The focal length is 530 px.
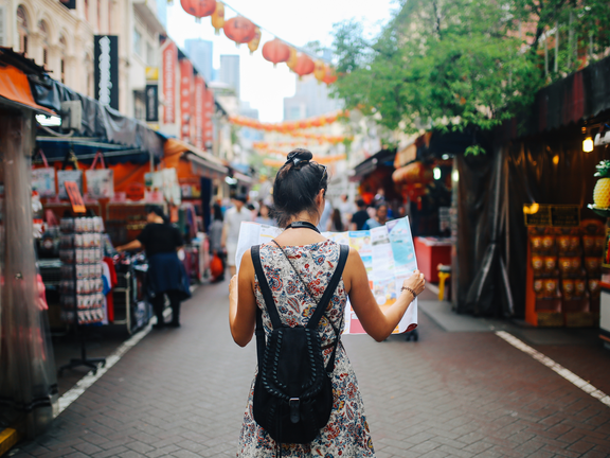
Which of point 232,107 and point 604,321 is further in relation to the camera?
point 232,107

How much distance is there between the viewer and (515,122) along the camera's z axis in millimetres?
7583

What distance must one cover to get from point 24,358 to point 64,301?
73.7 inches

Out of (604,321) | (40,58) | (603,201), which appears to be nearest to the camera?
(603,201)

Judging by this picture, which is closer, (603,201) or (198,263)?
(603,201)

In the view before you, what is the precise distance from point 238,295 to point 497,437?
127 inches

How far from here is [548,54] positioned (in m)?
8.16

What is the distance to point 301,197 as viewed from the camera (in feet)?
7.00

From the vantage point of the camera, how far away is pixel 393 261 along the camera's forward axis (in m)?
2.57

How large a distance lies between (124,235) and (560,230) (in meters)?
8.08

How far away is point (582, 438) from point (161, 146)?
26.4ft

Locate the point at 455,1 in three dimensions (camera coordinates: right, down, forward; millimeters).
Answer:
(2569, -3866, 8985)

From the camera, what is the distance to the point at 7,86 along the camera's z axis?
3.91 metres

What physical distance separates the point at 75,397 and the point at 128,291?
249 centimetres

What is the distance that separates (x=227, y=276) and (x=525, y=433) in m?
11.1

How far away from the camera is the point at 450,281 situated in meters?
11.0

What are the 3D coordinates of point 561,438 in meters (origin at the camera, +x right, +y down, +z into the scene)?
(2.09, 1.70, 4.28)

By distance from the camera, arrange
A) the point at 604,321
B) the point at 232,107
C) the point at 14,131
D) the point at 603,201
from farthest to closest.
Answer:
the point at 232,107 > the point at 604,321 > the point at 603,201 > the point at 14,131

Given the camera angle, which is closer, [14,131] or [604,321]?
[14,131]

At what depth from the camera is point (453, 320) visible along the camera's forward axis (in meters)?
8.72

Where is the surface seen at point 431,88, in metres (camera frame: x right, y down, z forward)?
(1.84, -2.05, 7.70)

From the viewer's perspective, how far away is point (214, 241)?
43.6 feet

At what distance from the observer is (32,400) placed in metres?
4.41
